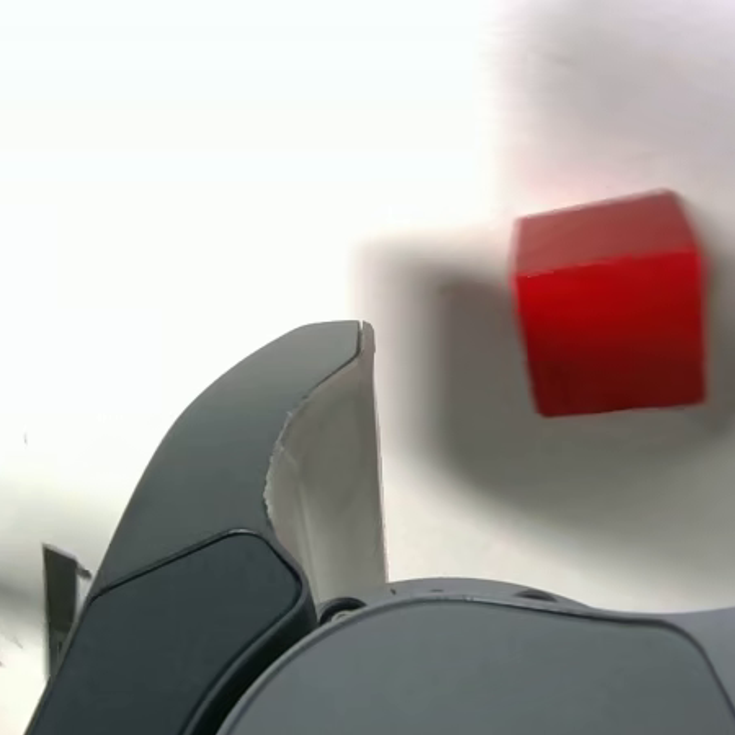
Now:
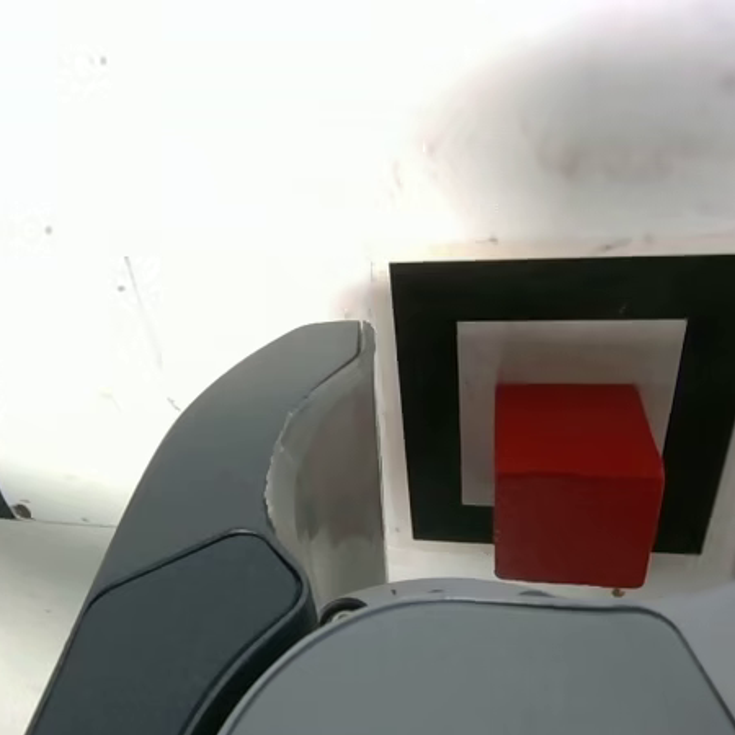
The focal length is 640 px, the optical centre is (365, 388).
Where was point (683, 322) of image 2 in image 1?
out of view
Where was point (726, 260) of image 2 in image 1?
out of view
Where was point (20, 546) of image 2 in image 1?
hidden
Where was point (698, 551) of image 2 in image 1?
out of view
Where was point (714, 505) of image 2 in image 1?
out of view
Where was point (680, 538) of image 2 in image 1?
out of view
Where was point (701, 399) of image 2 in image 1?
out of view
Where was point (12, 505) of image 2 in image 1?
hidden
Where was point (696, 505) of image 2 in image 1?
out of view
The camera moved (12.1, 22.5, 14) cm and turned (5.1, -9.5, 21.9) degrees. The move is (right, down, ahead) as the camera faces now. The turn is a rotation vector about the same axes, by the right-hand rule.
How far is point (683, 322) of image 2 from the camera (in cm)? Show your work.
In image 1: out of view, so can't triangulate
Depth by eye ≈ 17.0 cm
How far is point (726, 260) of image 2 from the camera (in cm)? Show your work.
In image 1: out of view, so can't triangulate
Depth by eye ≈ 15.9 cm
